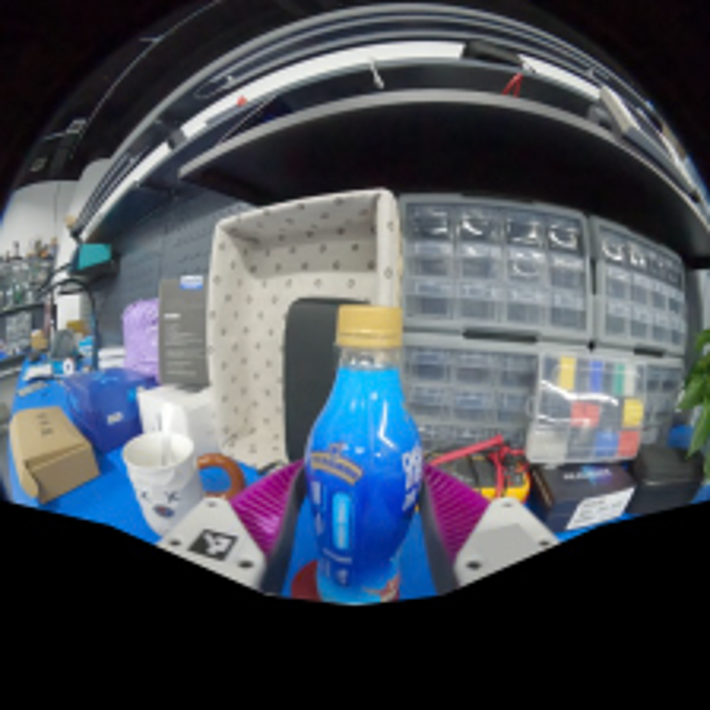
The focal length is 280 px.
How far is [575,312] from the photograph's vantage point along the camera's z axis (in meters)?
0.27

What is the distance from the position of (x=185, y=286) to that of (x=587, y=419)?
24.32 inches

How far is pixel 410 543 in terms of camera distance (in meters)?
0.22

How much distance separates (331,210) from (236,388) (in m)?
0.28

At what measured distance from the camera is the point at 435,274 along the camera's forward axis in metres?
0.33

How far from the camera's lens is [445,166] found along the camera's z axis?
0.31 meters

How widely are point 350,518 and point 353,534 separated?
1.1 centimetres

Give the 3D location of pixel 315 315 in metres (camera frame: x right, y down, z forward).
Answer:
(-0.044, -0.040, 0.288)

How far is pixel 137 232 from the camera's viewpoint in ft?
2.69

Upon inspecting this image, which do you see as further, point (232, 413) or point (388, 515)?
point (232, 413)

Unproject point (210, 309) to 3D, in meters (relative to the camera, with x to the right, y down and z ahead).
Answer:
(-0.199, -0.060, 0.337)

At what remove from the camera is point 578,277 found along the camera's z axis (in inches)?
10.22

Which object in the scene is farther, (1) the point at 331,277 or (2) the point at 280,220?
(1) the point at 331,277

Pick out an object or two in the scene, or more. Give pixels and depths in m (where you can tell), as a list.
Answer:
- blue water bottle (366,467)
- white cup (156,477): 0.166 m

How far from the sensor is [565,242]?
258 mm

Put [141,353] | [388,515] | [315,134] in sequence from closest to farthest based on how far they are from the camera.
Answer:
[388,515] < [315,134] < [141,353]

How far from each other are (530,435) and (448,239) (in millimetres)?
258

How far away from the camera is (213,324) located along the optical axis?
0.34m
